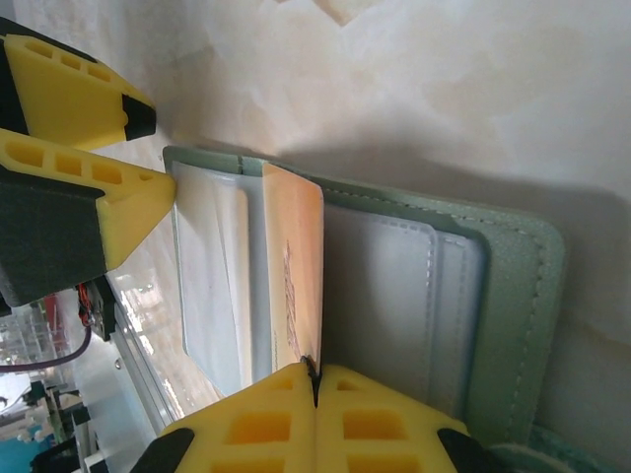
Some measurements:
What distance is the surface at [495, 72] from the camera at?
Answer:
The camera is 6.7 cm from the surface at [495, 72].
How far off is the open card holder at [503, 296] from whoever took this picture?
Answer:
It's roughly 7.2 cm from the lens.
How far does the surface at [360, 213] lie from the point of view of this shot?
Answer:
It's about 9.3 cm away.
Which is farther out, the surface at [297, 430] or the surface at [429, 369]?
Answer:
The surface at [429, 369] is further.
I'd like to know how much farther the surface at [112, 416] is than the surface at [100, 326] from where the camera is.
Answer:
About 11.0 cm.
